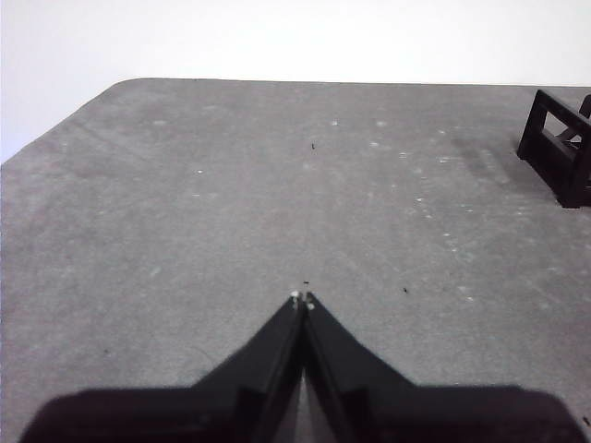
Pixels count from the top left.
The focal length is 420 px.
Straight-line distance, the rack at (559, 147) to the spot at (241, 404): 472 millimetres.
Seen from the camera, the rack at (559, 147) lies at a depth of 431 millimetres.
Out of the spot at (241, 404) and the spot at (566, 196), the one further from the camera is the spot at (566, 196).
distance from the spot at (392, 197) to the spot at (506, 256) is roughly 119 millimetres
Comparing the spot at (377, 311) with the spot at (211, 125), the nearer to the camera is the spot at (377, 311).
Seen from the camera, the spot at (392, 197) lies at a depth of 419 millimetres.
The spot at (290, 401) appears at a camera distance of 105 millimetres.
